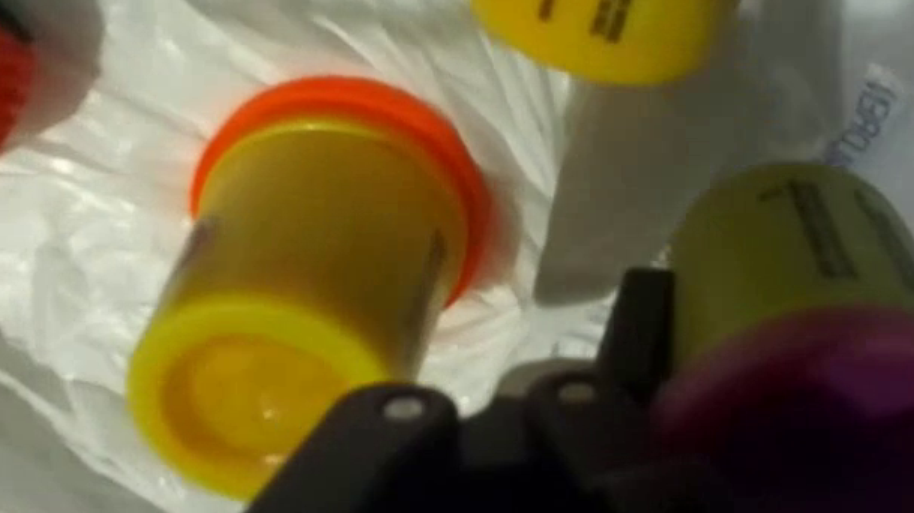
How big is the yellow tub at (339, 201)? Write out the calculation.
True span ≈ 6.7 cm
Edges: (238, 497), (384, 86)
Apparent span = √((384 - 238)² + (497 - 86)²) = 436 px
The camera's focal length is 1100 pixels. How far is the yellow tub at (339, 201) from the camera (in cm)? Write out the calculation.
Depth = focal length · true span / apparent span = 1100 · 6.7 / 436 = 16.9 cm
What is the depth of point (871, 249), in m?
0.142
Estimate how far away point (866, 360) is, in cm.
12.0
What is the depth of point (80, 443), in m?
0.215
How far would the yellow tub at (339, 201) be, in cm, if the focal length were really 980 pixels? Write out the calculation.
Depth = focal length · true span / apparent span = 980 · 6.7 / 436 = 15.1 cm
